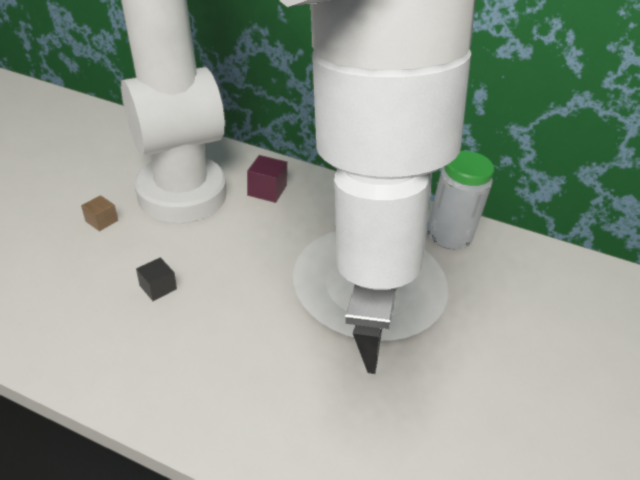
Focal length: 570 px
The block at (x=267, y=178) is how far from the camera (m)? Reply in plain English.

0.795 m.

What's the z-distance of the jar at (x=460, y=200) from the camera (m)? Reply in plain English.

Roughly 0.711 m from the viewpoint.

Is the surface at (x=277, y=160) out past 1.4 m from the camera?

No.

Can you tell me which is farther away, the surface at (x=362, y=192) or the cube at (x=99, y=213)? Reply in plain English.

It's the cube at (x=99, y=213).

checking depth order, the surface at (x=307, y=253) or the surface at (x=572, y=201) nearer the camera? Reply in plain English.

The surface at (x=307, y=253) is closer.

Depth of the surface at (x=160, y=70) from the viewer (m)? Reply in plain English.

That's 0.662 m.

